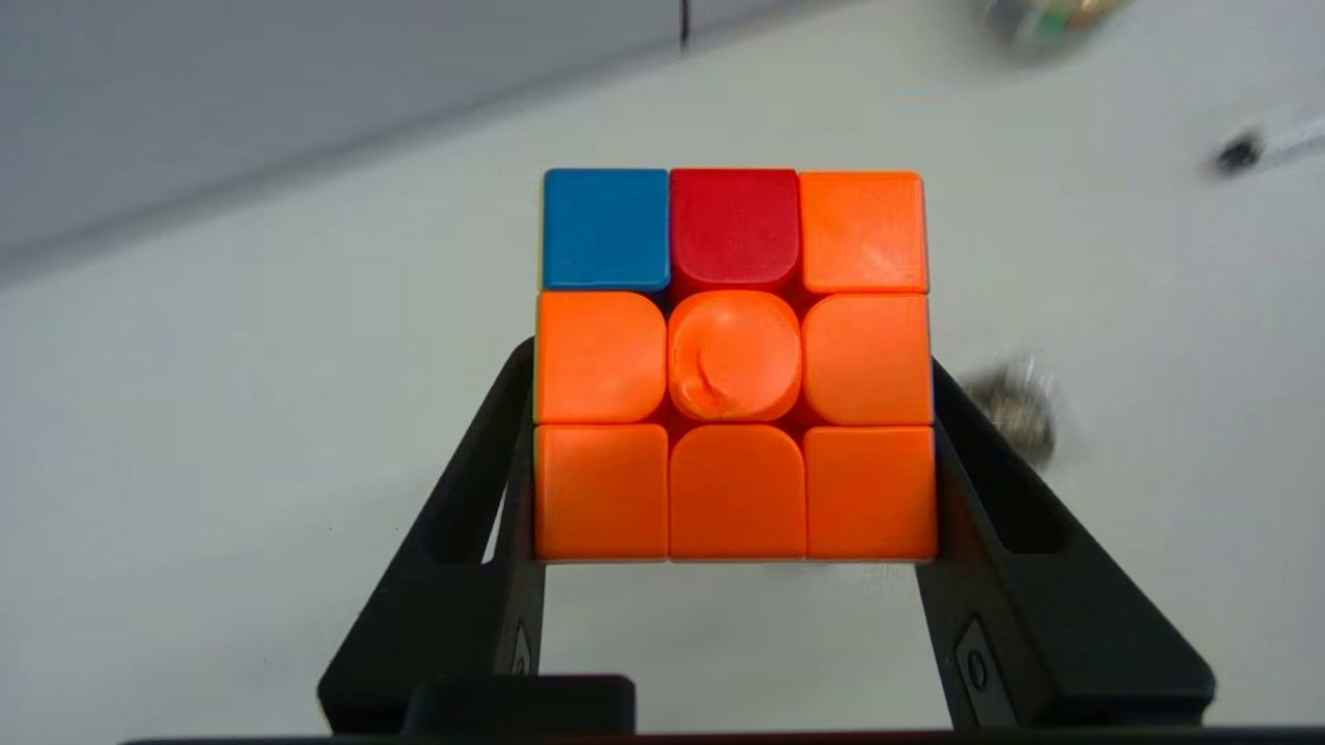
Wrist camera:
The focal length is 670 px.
In this image, is the cube narrower than 3.4 centimeters? (yes/no) Answer: yes
Tell me the distance from the viewpoint to the cube. (Unit: cm) Answer: 10.0
